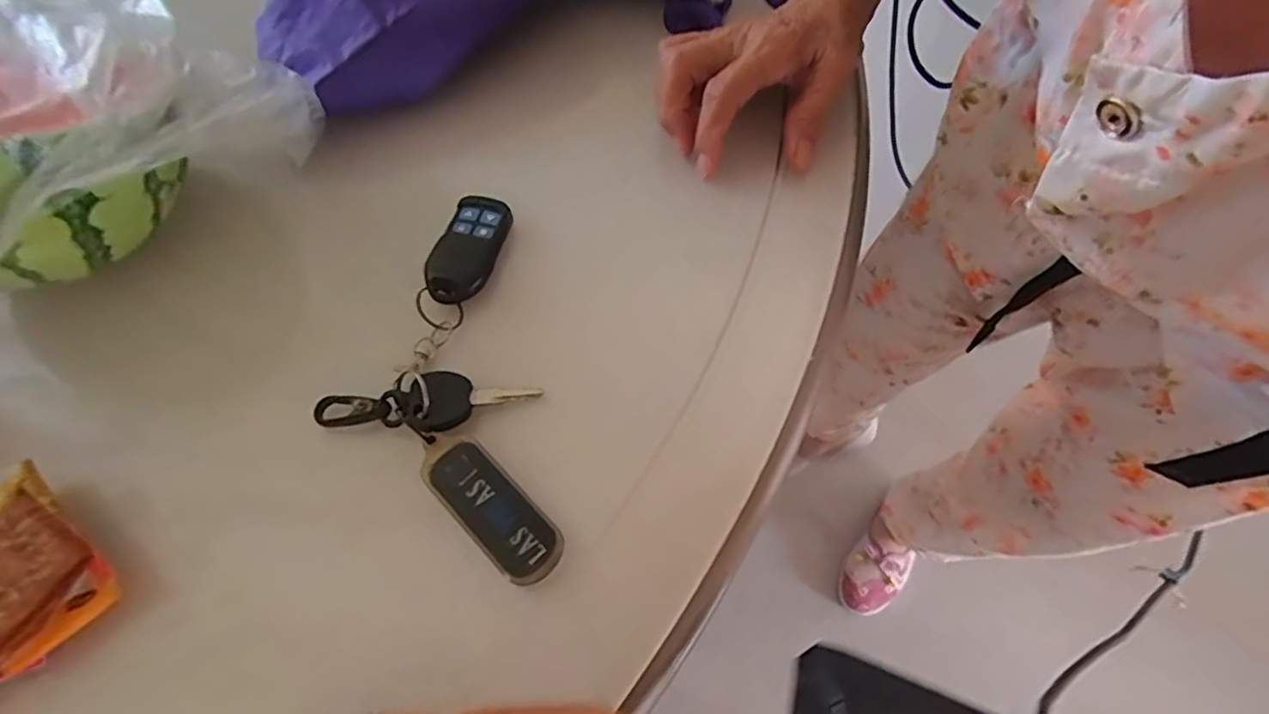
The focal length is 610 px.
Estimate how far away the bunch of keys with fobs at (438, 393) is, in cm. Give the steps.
Edges: (501, 200), (501, 571)
Physical size: about 17.2 cm
Size in pixels = 571 - 200 = 371 px
Distance from the camera = focal length * physical size / size in pixels = 610 * 17.2 / 371 = 28.3 cm
